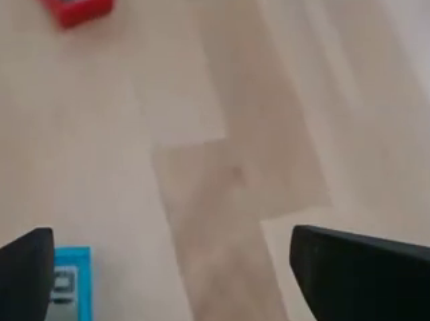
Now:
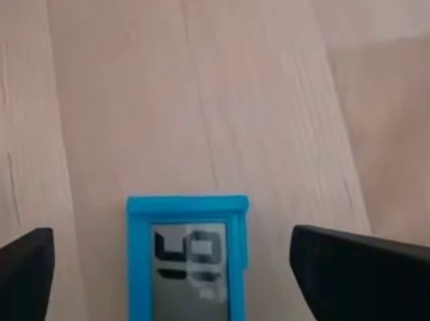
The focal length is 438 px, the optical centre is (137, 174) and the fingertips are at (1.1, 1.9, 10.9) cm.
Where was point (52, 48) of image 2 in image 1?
out of view
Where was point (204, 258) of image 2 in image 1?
[62, 289]
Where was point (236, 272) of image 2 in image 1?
[84, 298]
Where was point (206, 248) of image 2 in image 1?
[64, 282]
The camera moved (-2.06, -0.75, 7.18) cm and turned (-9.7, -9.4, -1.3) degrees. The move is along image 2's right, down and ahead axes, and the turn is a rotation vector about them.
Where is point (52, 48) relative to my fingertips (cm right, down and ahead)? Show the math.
In image 1: out of view, so can't triangulate
Depth by eye ≈ 14.9 cm
Right of the camera = (x - centre x) · depth / focal length = (52 - 137) · 14.9 / 438 = -2.9 cm
Down from the camera = (y - centre y) · depth / focal length = (48 - 174) · 14.9 / 438 = -4.3 cm
From the fingertips = (right, down, depth) - fingertips = (-2.9, -4.3, 14.9) - (1.1, 1.9, 10.9) = (-4.0, -6.2, 4.0) cm
Would closing now pinch that exact spot? no
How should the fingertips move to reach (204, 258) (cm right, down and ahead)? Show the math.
In image 1: (62, 289)
Lens distortion: small
With the camera's turn undone = (62, 289) rotated by (9.7, 9.4, 1.3) degrees = (134, 210)
Parallax in x = 134 - 204 = -70 px
Pixels from centre = 134 - 137 = -3 px
Depth = (focal length · move right - pixels from centre · move ahead) / parallax = (438 · (-2.06) - (-3) · 7.18) / (-70) = (-902.28 - (-21.54)) / (-70) = -880.74 / (-70) = 12.6 cm
Right of the camera = (x - centre x) · depth / focal length = (204 - 137) · 12.6 / 438 = 1.9 cm
Down from the camera = (y - centre y) · depth / focal length = (258 - 174) · 12.6 / 438 = 2.4 cm
From the fingertips = (right, down, depth) - fingertips = (1.9, 2.4, 12.6) - (1.1, 1.9, 10.9) = (0.8, 0.5, 1.7) cm
Would closing now pinch that exact spot? maybe
